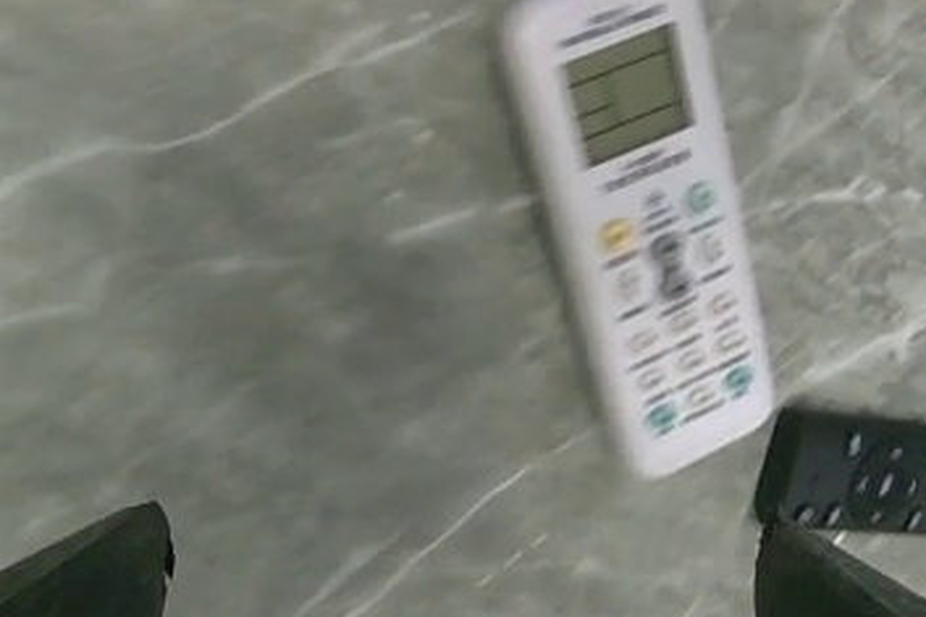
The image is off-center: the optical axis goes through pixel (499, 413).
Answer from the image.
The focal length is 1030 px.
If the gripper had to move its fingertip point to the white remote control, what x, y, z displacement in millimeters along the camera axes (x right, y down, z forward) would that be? [30, -102, 89]
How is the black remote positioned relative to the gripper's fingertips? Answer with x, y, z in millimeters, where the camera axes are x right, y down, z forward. [126, 2, 179]
